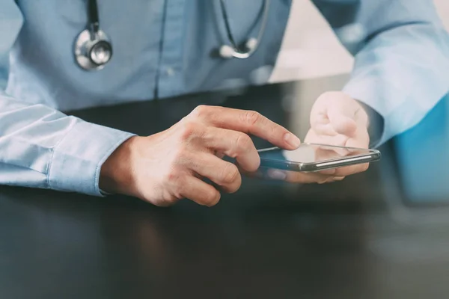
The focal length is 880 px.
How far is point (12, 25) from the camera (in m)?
1.074
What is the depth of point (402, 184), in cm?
88.7
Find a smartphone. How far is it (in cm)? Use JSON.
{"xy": [315, 157], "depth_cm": 83.8}
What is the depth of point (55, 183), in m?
0.901
